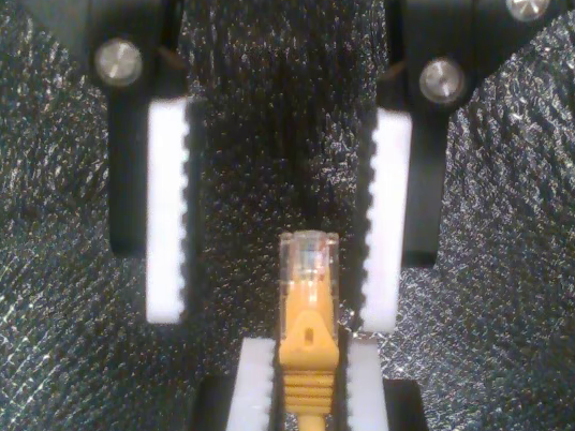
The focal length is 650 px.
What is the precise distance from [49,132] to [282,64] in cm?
14.9

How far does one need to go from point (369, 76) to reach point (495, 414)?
0.730 ft

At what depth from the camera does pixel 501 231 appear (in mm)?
404

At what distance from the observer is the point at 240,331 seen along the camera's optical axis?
1.335 feet

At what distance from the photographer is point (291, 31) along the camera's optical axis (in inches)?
16.04

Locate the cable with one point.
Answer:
[308, 323]

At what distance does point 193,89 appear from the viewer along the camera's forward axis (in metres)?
0.409

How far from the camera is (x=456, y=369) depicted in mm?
402

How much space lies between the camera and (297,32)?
0.407m

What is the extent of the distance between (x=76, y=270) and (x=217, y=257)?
0.283 feet

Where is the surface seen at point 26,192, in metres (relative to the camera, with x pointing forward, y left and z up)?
(0.411, 0.160, 0.014)

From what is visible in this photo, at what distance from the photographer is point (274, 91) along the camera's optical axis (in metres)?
0.408

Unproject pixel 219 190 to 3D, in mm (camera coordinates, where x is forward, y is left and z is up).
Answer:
(409, 42, 16)

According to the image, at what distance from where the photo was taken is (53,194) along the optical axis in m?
0.410

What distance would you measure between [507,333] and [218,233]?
0.191 m
